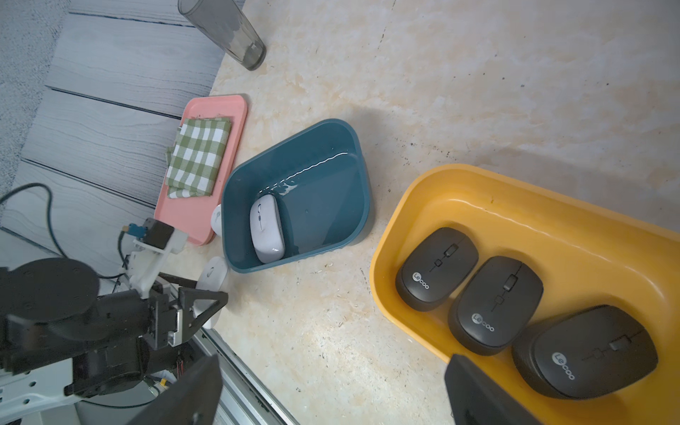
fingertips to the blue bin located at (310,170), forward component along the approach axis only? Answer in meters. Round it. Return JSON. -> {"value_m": 0.32}
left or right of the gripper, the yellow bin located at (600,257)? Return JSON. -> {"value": "right"}
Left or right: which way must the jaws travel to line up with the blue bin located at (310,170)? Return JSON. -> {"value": "left"}
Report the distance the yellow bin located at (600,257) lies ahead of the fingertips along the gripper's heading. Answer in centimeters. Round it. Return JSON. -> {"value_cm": 12}
